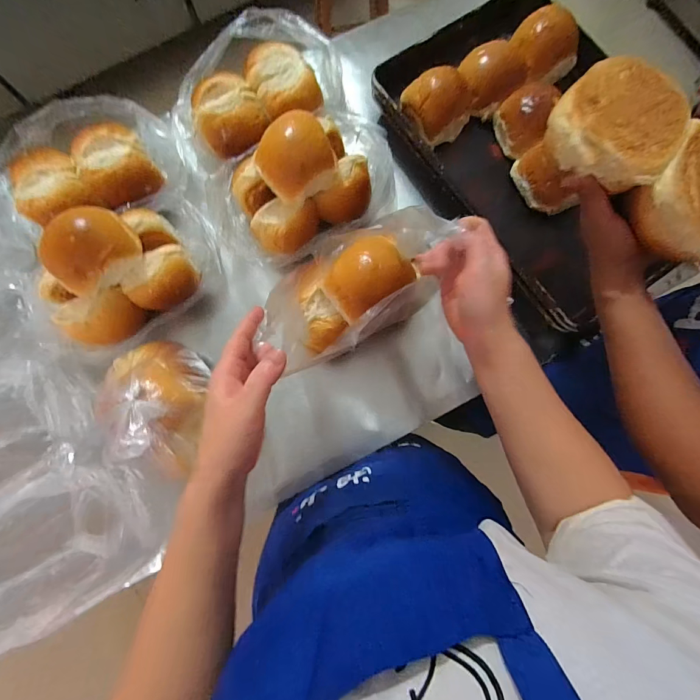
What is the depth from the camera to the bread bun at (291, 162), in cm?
56.6
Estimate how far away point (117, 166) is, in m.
0.59
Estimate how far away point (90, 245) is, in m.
0.49
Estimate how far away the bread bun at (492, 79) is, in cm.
66.3
